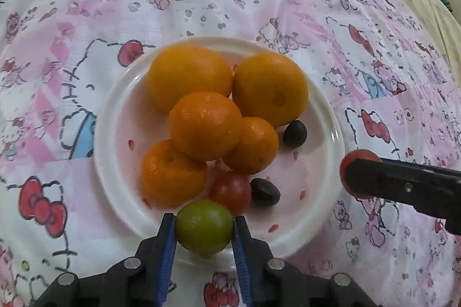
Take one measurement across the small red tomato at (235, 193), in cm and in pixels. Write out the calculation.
True size ≈ 2.9 cm
Edge pixels: (215, 179), (249, 203)
Size in the image = √((249 − 215)² + (203 − 179)²) = 42 px
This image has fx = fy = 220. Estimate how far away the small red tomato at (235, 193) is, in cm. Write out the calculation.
Depth = focal length × true size / size in the image = 220 × 2.9 / 42 = 15.2 cm
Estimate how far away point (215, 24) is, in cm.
20.5
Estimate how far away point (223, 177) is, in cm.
15.0
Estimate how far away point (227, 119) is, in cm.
12.2
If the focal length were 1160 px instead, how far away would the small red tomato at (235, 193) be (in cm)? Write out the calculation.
Depth = focal length × true size / size in the image = 1160 × 2.9 / 42 = 80.1 cm
